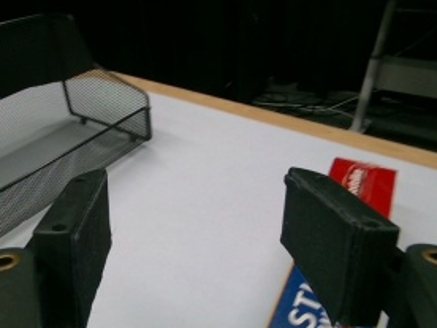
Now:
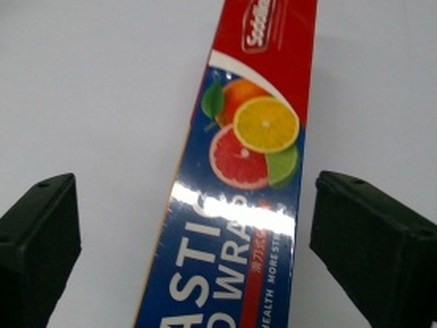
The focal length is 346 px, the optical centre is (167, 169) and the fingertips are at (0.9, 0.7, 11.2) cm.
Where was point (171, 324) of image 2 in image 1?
out of view
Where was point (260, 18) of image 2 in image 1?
[355, 181]
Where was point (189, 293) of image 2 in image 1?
[302, 322]
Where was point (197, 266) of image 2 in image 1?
[308, 308]
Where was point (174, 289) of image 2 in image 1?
[293, 317]
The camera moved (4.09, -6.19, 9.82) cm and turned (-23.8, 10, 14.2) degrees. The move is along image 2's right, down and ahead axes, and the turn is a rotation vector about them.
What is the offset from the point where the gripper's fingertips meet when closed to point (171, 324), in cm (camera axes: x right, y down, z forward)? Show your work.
In image 1: out of view, so can't triangulate
Estimated depth ≈ 11.9 cm
Right of the camera = (x − centre x) × depth / focal length = (171 − 167) × 11.9 / 346 = 0.1 cm
Down from the camera = (y − centre y) × depth / focal length = (324 − 169) × 11.9 / 346 = 5.3 cm
From the fingertips = (right, down, depth) − fingertips = (0.1, 5.3, 11.9) − (0.9, 0.7, 11.2) = (-0.8, 4.6, 0.7) cm
Between the fingers? no
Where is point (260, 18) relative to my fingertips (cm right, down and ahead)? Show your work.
In image 1: (355, 181)
Lens distortion: small
With the camera's turn undone = (355, 181) rotated by (23.8, -10, -14.2) degrees = (276, -5)
Parallax in y = -5 − 18 = -23 px
Pixels from centre = -5 − 169 = -174 px
Depth = (focal length × move down − pixels from centre × move ahead) / parallax = (346 × (-6.19) − (-174) × 9.82) / (-23) = (-2141.74 − (-1708.68)) / (-23) = -433.06 / (-23) = 18.8 cm
Right of the camera = (x − centre x) × depth / focal length = (260 − 167) × 18.8 / 346 = 5.1 cm
Down from the camera = (y − centre y) × depth / focal length = (18 − 169) × 18.8 / 346 = -8.2 cm
From the fingertips = (right, down, depth) − fingertips = (5.1, -8.2, 18.8) − (0.9, 0.7, 11.2) = (4.2, -8.9, 7.6) cm
Between the fingers? no
